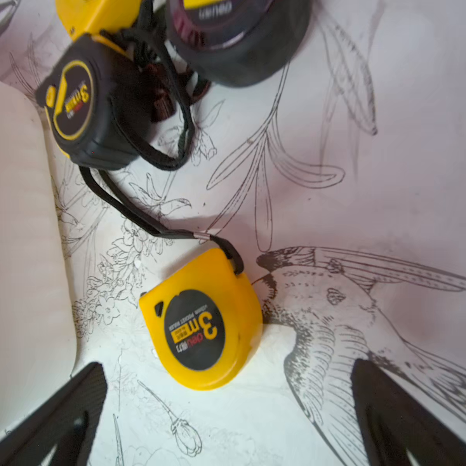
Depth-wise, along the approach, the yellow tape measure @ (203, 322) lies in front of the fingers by 1.1in.
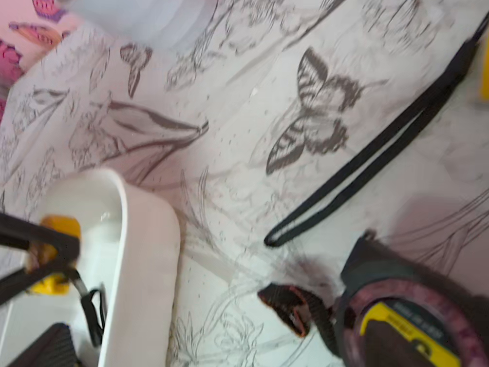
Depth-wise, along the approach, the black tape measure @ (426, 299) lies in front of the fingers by 1.1in.
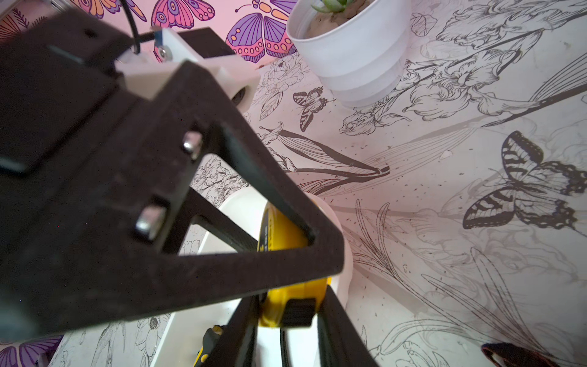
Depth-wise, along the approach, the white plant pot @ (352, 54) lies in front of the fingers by 6.7in.
